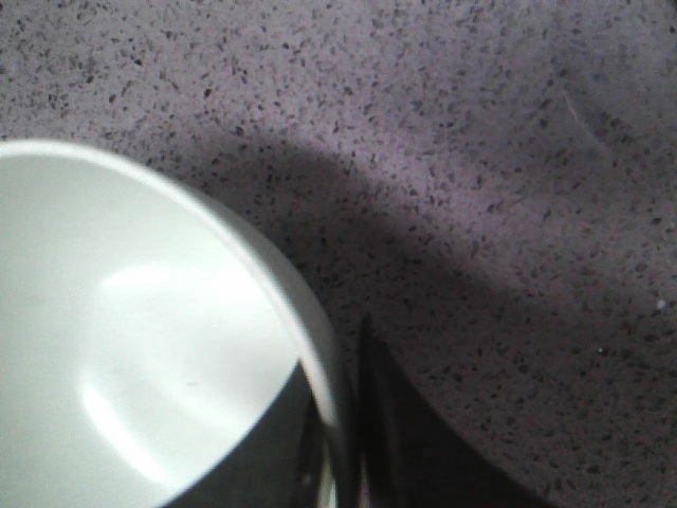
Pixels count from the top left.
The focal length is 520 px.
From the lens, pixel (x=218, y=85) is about 7 in away.
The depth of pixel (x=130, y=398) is 6 in.
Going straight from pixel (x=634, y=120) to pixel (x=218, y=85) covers 5 in.
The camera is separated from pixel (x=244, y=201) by 7 in.
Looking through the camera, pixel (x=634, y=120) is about 6 in away.
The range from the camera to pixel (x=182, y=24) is 7 in.
